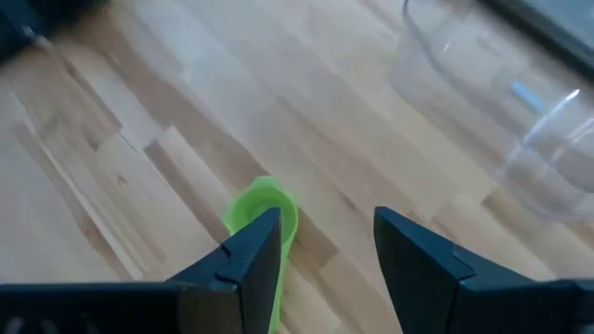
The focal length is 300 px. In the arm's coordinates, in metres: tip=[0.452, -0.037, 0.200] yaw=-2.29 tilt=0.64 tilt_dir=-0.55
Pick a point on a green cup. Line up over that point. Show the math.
Green cup: at (250, 201)
Spot straight below the gripper: (336, 239)
Offset right in the image ~ -0.086 m
Offset up in the image ~ 0.036 m
Image right, in the arm's axes = (cos(yaw), sin(yaw)) = (cos(-2.29), sin(-2.29)) = (-0.659, -0.752)
Image up, in the arm's axes = (-sin(yaw), cos(yaw)) = (0.752, -0.659)
Move = offset right * image right + offset up * image up = -0.086 * (-0.659, -0.752) + 0.036 * (0.752, -0.659) = (0.084, 0.041) m
Target = tip + move = (0.452, -0.037) + (0.084, 0.041) = (0.536, 0.004) m
Length of the move = sqrt(0.084**2 + 0.041**2) = 0.093 m
Lined up to begin with (within 0.02 m)? 0.093 >= 0.02, so no
